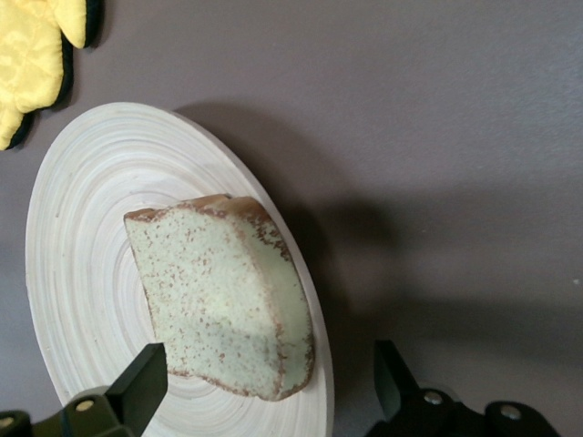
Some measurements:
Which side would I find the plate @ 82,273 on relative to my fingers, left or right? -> Left.
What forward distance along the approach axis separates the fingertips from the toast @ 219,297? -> About 2.1 centimetres.
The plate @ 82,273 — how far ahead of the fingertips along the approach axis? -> About 13.3 centimetres.
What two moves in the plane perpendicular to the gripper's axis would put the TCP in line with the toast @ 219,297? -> Left by 2.8 centimetres, then up by 1.7 centimetres.
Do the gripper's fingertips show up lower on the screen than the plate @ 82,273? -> Yes.
